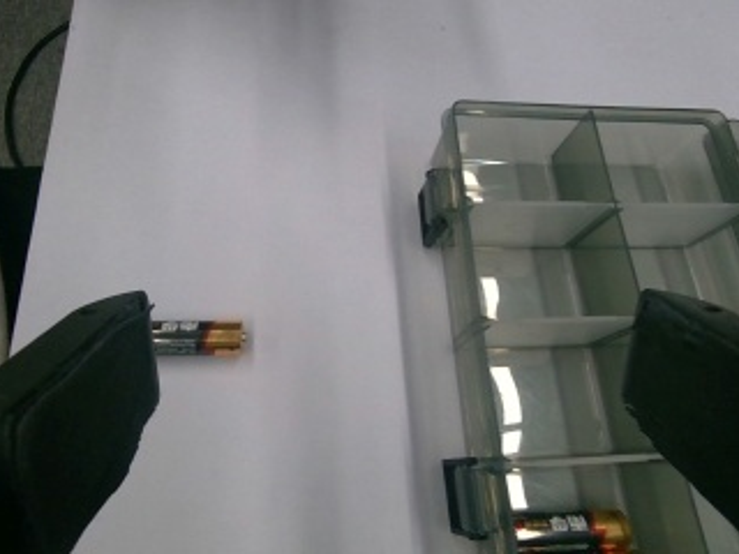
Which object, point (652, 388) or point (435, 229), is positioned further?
point (435, 229)

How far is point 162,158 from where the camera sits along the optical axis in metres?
0.23

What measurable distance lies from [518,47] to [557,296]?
0.488ft

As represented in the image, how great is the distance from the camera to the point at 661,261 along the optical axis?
24.9cm

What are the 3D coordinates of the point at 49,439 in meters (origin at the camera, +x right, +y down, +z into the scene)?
(-0.039, 0.020, 0.059)

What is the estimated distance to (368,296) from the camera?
22.2cm

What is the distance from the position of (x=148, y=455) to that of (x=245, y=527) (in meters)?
0.05

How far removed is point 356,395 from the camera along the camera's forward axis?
8.12 inches

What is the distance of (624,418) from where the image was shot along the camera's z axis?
0.21 m

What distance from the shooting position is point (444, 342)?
0.22 meters

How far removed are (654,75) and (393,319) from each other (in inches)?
8.53

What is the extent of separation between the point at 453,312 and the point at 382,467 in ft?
0.23

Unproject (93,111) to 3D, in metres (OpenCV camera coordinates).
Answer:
(-0.133, -0.080, 0.235)

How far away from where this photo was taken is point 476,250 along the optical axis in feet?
0.78

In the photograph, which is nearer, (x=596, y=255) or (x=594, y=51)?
(x=596, y=255)

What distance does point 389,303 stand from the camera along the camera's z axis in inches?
8.75

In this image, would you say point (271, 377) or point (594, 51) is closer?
point (271, 377)

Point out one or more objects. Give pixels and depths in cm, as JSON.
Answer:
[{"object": "box", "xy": [599, 208], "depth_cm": 20.8}, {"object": "loose battery", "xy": [202, 340], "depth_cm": 19.2}]
